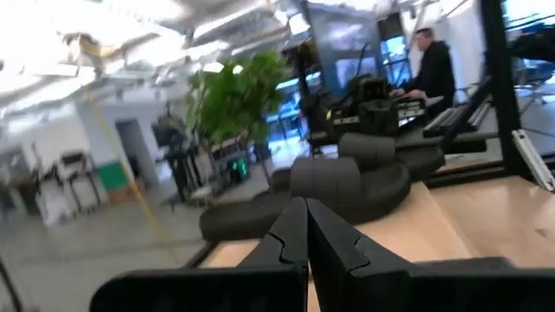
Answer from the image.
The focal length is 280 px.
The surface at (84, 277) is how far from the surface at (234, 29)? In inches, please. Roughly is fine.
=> 151 in.
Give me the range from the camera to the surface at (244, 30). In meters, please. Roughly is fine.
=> 4.42 m.
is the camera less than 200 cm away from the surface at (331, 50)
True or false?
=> True.
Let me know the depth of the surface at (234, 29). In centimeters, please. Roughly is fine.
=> 440 cm.
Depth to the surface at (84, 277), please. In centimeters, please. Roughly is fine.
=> 287 cm.
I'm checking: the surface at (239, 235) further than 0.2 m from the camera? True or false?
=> True.
